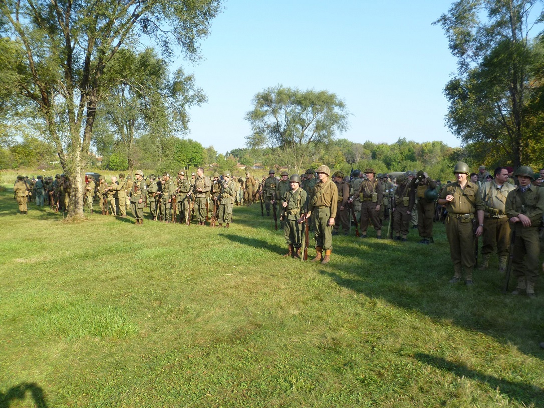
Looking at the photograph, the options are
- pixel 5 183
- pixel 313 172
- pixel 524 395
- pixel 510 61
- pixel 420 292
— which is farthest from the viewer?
pixel 5 183

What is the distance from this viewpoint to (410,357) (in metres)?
4.23

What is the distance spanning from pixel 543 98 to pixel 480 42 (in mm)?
6480

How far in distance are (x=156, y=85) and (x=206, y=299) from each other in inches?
535

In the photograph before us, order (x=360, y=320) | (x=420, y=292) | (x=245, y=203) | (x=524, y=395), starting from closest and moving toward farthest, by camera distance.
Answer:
(x=524, y=395) → (x=360, y=320) → (x=420, y=292) → (x=245, y=203)

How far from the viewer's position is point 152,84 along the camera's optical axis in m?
17.0

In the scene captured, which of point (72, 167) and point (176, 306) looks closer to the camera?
point (176, 306)

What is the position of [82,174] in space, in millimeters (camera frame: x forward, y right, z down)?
(16391, -8233, -1262)

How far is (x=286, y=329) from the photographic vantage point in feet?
16.4

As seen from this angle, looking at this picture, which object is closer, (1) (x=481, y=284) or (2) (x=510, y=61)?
(1) (x=481, y=284)

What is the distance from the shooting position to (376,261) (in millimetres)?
8719

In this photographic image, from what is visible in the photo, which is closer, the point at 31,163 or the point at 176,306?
the point at 176,306

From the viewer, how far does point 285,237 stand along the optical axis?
9266mm

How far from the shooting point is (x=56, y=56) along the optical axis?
1427 cm

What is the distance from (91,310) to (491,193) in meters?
7.57

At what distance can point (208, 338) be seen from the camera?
4.74m

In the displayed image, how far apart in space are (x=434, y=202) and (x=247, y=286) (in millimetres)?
6543

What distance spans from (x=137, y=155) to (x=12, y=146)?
18.6 meters

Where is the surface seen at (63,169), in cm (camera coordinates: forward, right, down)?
(1552, -855, -140)

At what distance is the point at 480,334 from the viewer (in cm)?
482

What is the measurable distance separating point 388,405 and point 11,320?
5.12m

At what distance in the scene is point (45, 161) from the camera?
1565 cm

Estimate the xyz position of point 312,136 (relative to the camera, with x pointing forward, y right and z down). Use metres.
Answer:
(52.28, 5.65, -9.37)
